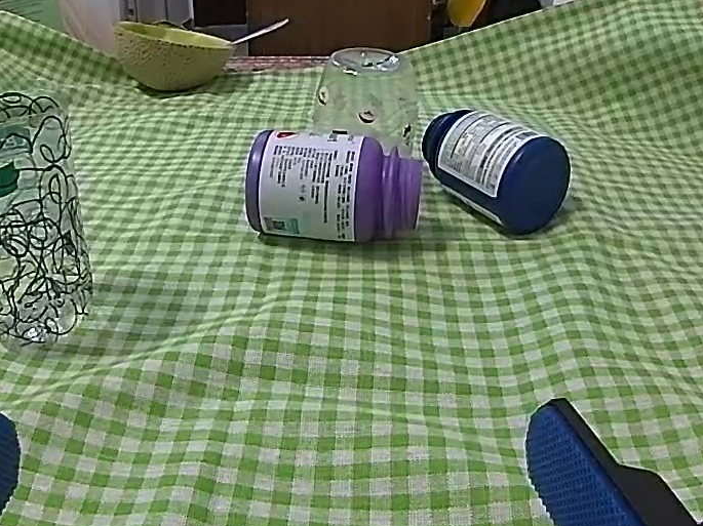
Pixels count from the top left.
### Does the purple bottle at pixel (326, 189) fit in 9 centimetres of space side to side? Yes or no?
yes

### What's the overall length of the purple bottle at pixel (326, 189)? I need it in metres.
close to 0.097 metres

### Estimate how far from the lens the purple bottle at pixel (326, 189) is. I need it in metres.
About 0.346 metres from the camera.

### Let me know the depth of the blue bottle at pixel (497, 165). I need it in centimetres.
The depth is 35.9 centimetres.

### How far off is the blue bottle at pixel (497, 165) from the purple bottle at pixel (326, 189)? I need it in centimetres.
Approximately 10.6 centimetres.

